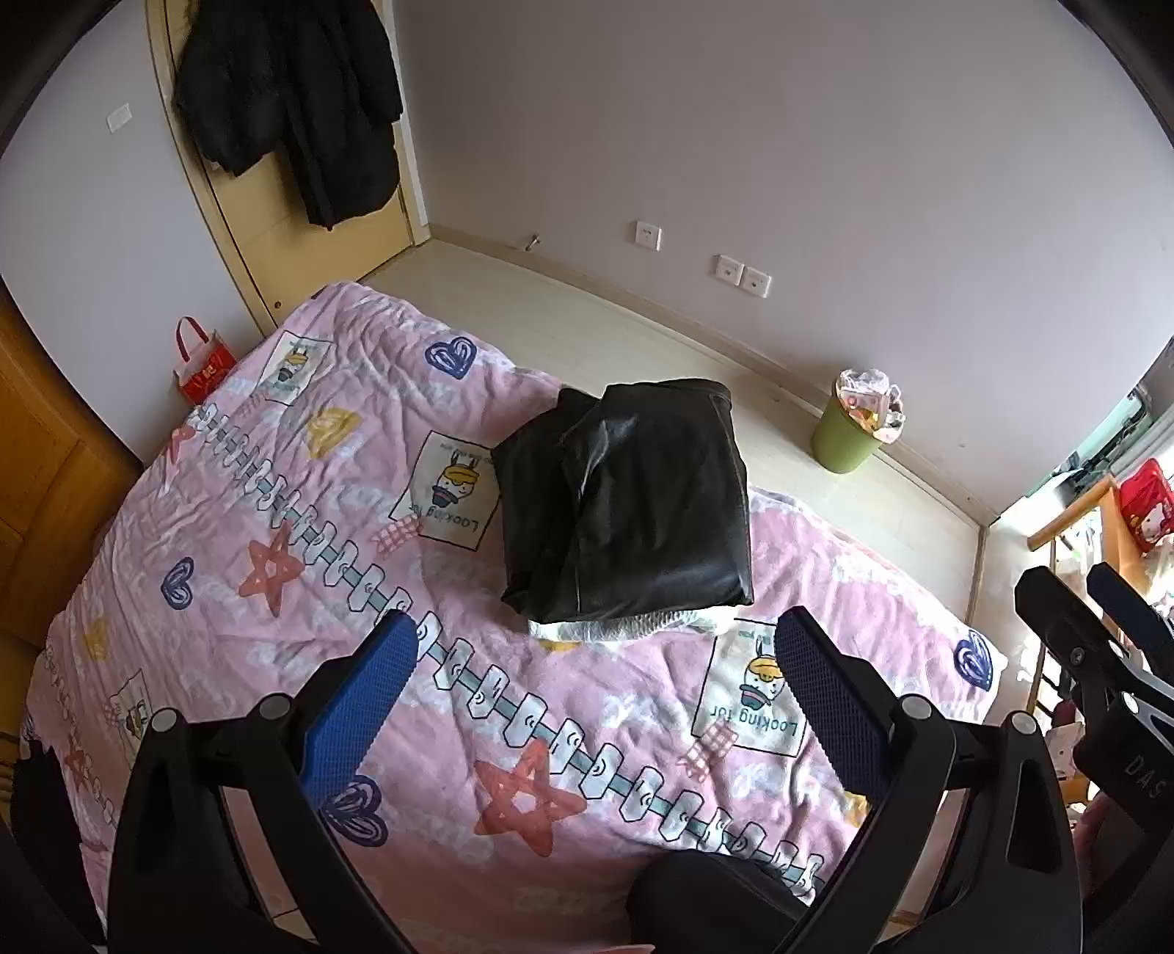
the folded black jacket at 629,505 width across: 13.4in
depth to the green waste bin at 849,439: 46.1in
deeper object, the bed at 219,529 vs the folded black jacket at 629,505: the bed
